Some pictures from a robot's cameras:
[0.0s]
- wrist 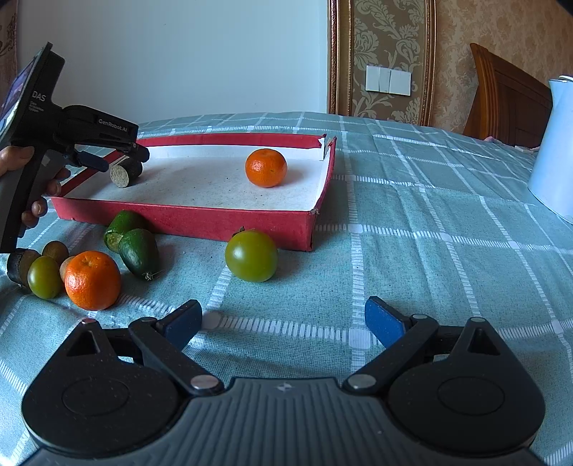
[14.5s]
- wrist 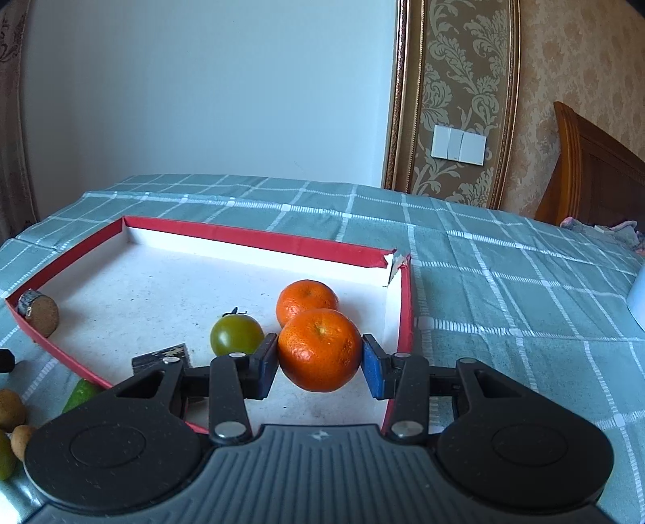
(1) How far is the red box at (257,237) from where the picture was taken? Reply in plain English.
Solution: 0.285 metres or so.
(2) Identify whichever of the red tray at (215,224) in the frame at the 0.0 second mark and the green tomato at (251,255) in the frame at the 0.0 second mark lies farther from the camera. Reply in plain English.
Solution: The red tray is the farther one.
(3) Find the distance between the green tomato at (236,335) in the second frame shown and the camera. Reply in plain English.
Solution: It's roughly 0.174 metres from the lens.
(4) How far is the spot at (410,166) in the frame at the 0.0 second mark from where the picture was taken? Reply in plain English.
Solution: It's roughly 0.350 metres from the lens.
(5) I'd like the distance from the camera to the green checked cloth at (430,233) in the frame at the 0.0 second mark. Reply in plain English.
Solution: Somewhere near 0.219 metres.
